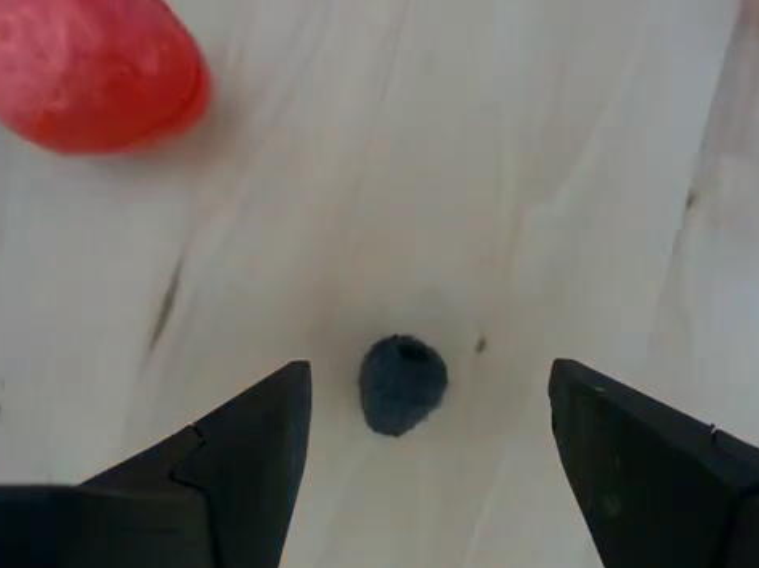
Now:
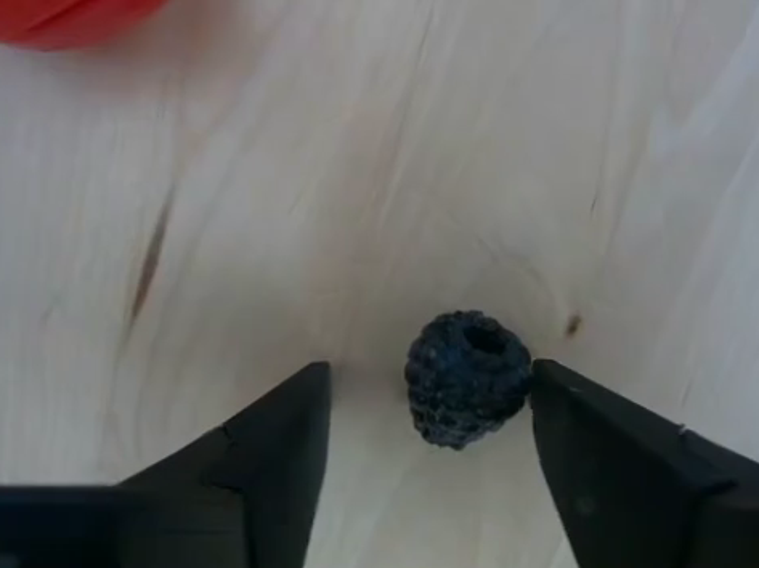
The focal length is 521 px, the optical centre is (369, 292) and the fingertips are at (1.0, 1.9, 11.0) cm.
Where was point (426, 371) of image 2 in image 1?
[369, 376]
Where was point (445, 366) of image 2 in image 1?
[382, 372]
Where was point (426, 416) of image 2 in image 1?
[371, 411]
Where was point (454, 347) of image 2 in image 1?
[389, 358]
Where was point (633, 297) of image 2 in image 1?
[522, 323]
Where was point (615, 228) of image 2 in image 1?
[505, 274]
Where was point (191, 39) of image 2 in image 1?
[207, 141]
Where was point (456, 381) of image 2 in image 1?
[390, 382]
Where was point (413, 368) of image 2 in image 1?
[362, 375]
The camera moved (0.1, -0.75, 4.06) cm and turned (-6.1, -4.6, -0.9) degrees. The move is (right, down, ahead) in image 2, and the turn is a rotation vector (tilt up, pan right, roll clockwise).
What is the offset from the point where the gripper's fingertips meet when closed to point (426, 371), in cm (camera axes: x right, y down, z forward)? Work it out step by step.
Match in image 1: (369, 376)
Lens distortion: small
Without the rotation = (369, 376) rotated by (6.1, 4.6, 0.9) degrees = (410, 320)
Disparity in y = 320 − 371 = -51 px
Pixels from centre = 320 − 292 = 28 px
Depth = (focal length × move down − pixels from centre × move ahead) ÷ disparity = (521 × (-0.75) − 28 × 4.06) ÷ (-51) = (-390.75 − 113.68) ÷ (-51) = -504.43 ÷ (-51) = 9.9 cm
Right of the camera = (x − centre x) × depth ÷ focal length = (426 − 369) × 9.9 ÷ 521 = 1.1 cm
Down from the camera = (y − centre y) × depth ÷ focal length = (371 − 292) × 9.9 ÷ 521 = 1.5 cm
Offset = (right, down, depth) − fingertips = (1.1, 1.5, 9.9) − (1.0, 1.9, 11.0) = (0.1, -0.4, -1.1) cm
Between the fingers? yes
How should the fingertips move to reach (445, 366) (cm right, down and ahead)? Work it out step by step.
Match in image 1: (382, 372)
Lens distortion: small
Without the rotation = (382, 372) rotated by (6.1, 4.6, 0.9) degrees = (423, 317)
Disparity in y = 317 − 366 = -49 px
Pixels from centre = 317 − 292 = 25 px
Depth = (focal length × move down − pixels from centre × move ahead) ÷ disparity = (521 × (-0.75) − 25 × 4.06) ÷ (-49) = (-390.75 − 101.5) ÷ (-49) = -492.25 ÷ (-49) = 10.0 cm
Right of the camera = (x − centre x) × depth ÷ focal length = (445 − 369) × 10.0 ÷ 521 = 1.5 cm
Down from the camera = (y − centre y) × depth ÷ focal length = (366 − 292) × 10.0 ÷ 521 = 1.4 cm
Offset = (right, down, depth) − fingertips = (1.5, 1.4, 10.0) − (1.0, 1.9, 11.0) = (0.5, -0.5, -1.0) cm
Between the fingers? yes
